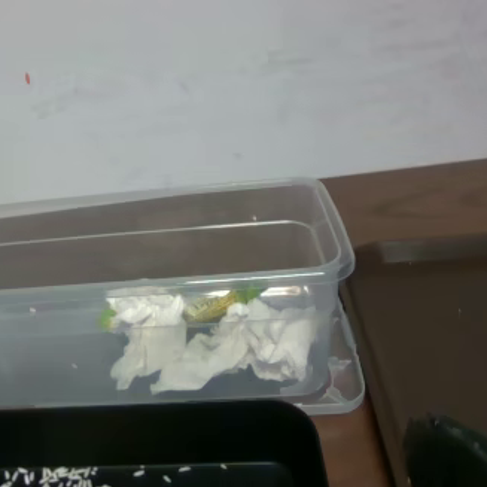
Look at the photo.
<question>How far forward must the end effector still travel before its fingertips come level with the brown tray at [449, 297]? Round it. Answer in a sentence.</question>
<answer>The approach-axis offset between the TCP and the brown tray is 10 inches.</answer>
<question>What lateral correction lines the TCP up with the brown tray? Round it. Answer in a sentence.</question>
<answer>The left-right offset of the brown tray with respect to the end effector is 8 inches right.</answer>
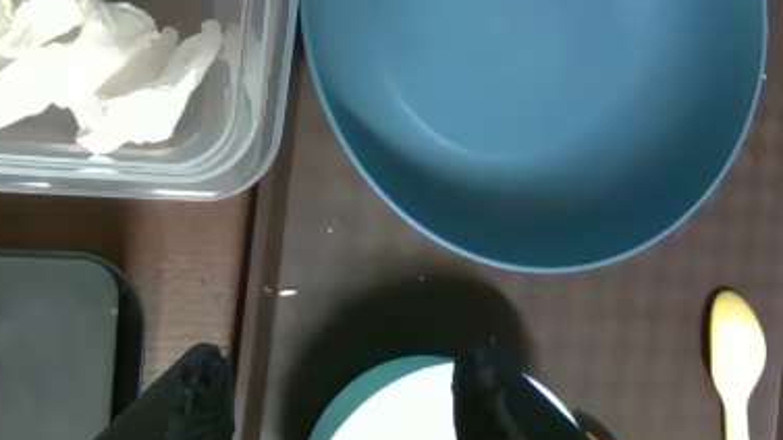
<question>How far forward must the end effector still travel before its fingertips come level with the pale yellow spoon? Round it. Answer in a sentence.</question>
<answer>The approach-axis offset between the TCP and the pale yellow spoon is 7 inches.</answer>
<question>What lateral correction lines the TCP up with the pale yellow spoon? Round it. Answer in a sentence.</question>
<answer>The left-right offset of the pale yellow spoon with respect to the end effector is 8 inches right.</answer>
